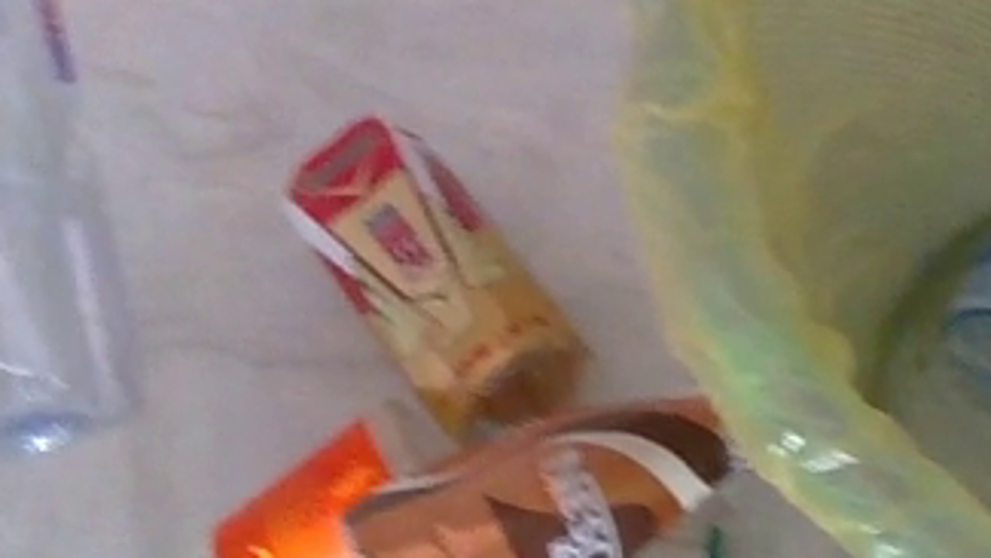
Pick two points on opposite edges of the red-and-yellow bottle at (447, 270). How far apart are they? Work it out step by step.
Real size ~ 6.2 cm
Edges: (370, 327), (498, 233)
Apparent size = sqrt((498 - 370)**2 + (327 - 233)**2) = 159 px
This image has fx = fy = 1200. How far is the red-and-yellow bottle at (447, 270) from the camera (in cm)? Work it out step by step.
Distance from the camera = focal length * real size / apparent size = 1200 * 6.2 / 159 = 46.8 cm
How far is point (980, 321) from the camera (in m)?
0.388
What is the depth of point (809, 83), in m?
0.304
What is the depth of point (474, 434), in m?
0.452
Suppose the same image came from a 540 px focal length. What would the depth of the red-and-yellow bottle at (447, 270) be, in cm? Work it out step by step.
Distance from the camera = focal length * real size / apparent size = 540 * 6.2 / 159 = 21.1 cm
